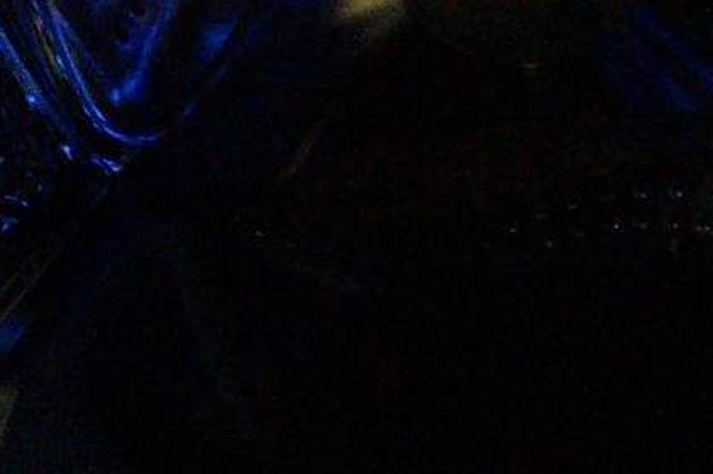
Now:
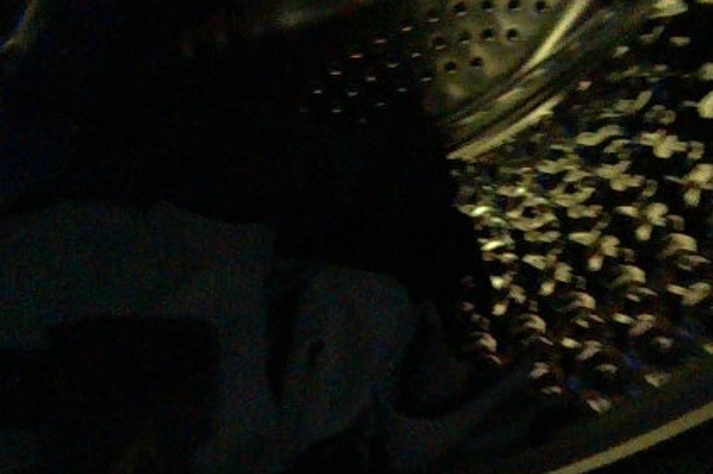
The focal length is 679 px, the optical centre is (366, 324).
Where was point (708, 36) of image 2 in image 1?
out of view
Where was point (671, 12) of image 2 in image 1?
out of view
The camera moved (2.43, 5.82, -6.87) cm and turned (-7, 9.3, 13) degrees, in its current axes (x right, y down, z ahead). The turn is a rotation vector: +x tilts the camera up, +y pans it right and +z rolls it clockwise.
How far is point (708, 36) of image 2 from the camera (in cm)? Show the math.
Same point in image 1: out of view, so can't triangulate
Depth by eye ≈ 41.0 cm
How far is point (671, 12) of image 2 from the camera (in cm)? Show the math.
Same point in image 1: out of view, so can't triangulate
Depth by eye ≈ 44.3 cm
